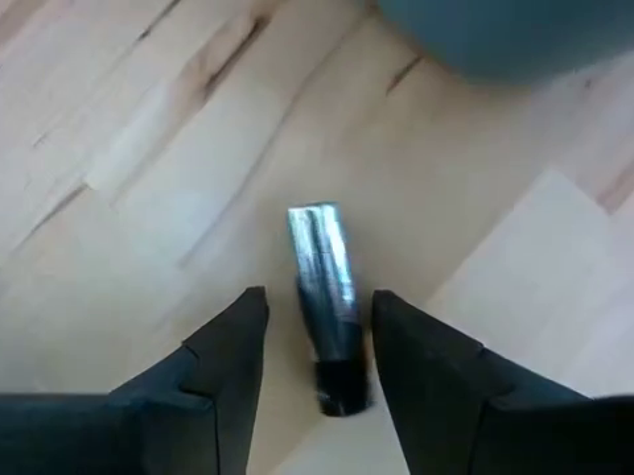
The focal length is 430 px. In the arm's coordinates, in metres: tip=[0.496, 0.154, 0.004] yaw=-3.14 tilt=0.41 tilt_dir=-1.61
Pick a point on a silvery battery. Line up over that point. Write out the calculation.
Silvery battery: at (320, 297)
Where the gripper would land: (320, 316)
Error right in the image ~ -0.002 m
Error up in the image ~ 0.006 m
Image right, in the arm's axes = (cos(yaw), sin(yaw)) = (cos(-3.14), sin(-3.14)) = (-1.000, -0.002)
Image up, in the arm's axes = (-sin(yaw), cos(yaw)) = (0.002, -1.000)
Move = error right * image right + error up * image up = -0.002 * (-1.000, -0.002) + 0.006 * (0.002, -1.000) = (0.002, -0.006) m
Goal = tip + move = (0.496, 0.154) + (0.002, -0.006) = (0.498, 0.148) m
Distance to move = sqrt(0.002**2 + (-0.006)**2) = 0.006 m
Lined up before the move (within 0.02 m)? 0.006 < 0.02, so yes
